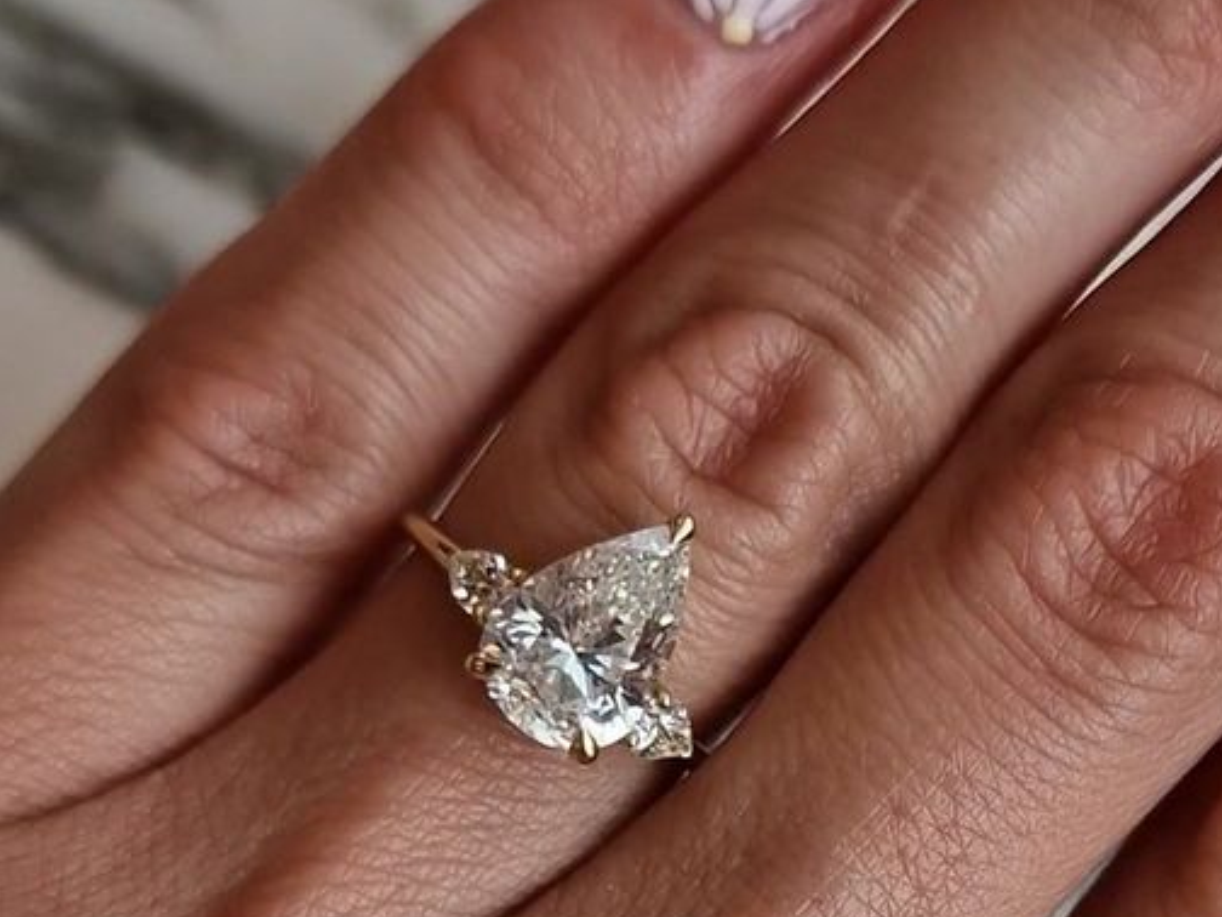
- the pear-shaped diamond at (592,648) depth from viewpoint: 21.4 cm
